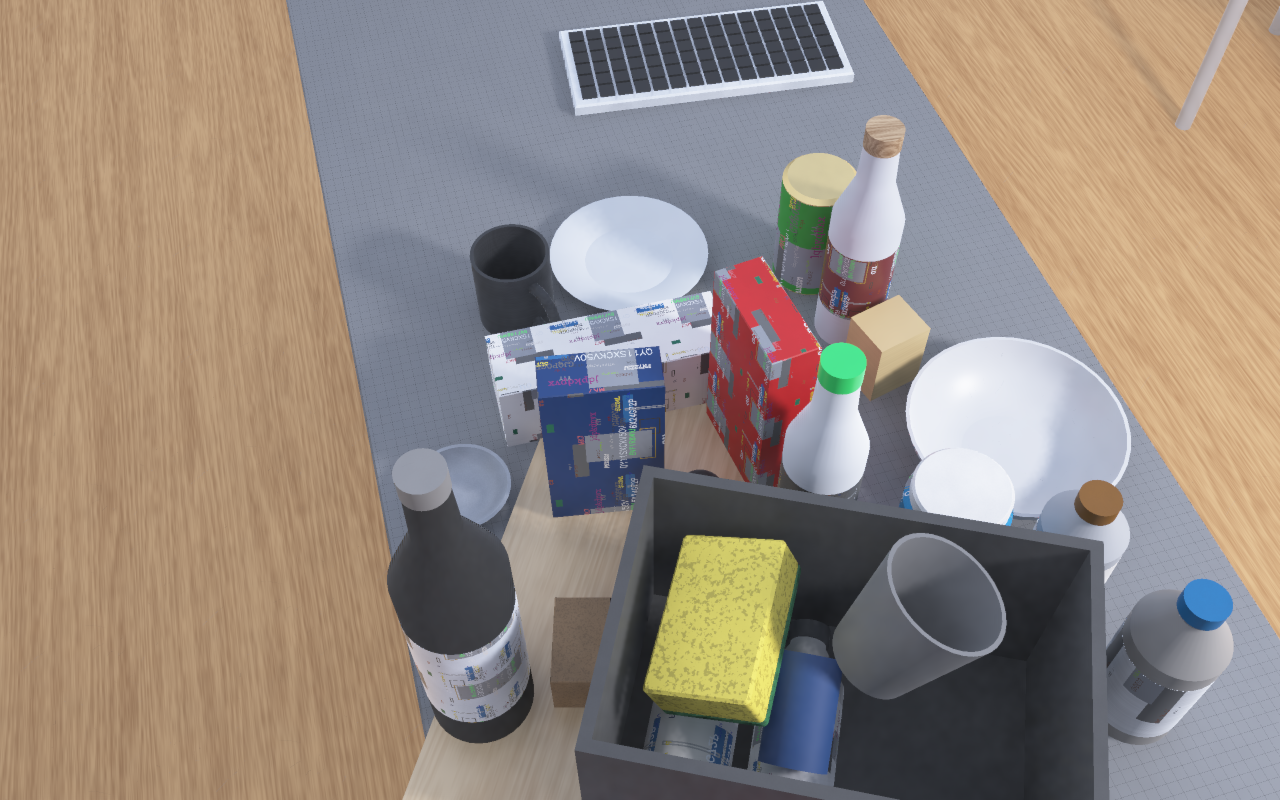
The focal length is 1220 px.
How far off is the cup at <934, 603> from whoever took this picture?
about 791 millimetres
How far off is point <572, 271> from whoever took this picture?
about 1142 millimetres
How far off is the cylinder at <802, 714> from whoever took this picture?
about 771 millimetres
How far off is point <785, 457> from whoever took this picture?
about 872 millimetres
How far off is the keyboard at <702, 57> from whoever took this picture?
about 1317 millimetres
